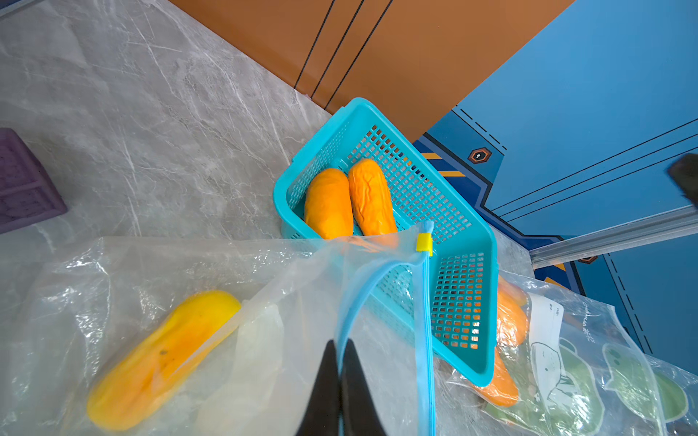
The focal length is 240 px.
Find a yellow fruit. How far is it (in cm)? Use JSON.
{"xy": [141, 382], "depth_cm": 19.4}
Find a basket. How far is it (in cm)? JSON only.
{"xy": [357, 135], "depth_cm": 42.7}
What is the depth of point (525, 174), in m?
0.573
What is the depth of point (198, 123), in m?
0.346
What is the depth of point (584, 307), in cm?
48.0
